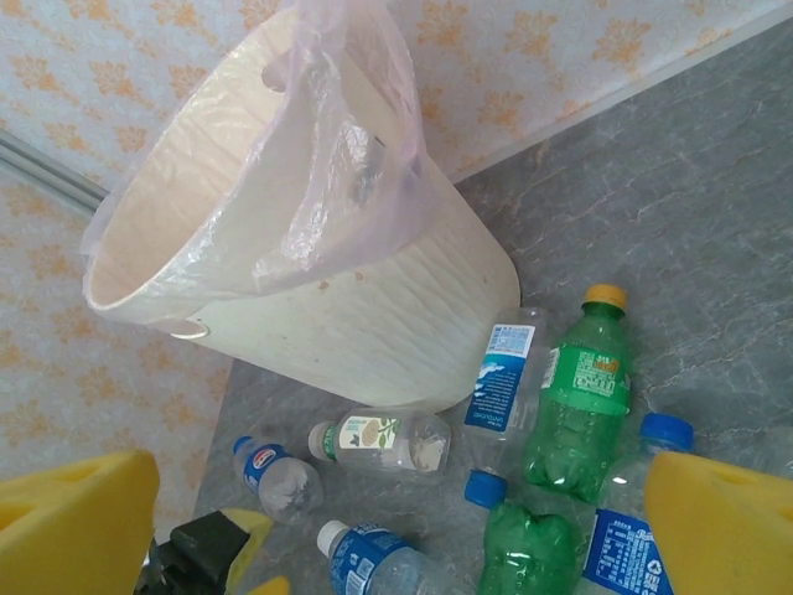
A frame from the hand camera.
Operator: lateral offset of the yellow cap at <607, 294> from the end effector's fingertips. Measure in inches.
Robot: 6.2 right
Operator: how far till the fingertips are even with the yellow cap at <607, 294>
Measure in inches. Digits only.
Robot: 10.5
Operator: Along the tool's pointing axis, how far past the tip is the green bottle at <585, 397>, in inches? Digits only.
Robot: 7.8
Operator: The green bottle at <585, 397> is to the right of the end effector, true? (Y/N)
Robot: Y
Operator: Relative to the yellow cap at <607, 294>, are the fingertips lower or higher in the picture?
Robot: lower
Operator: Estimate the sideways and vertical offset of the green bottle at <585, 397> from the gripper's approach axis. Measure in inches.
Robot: 5.0 right and 5.4 down
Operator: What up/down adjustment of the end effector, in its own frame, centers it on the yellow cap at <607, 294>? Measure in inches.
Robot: 3.6 down
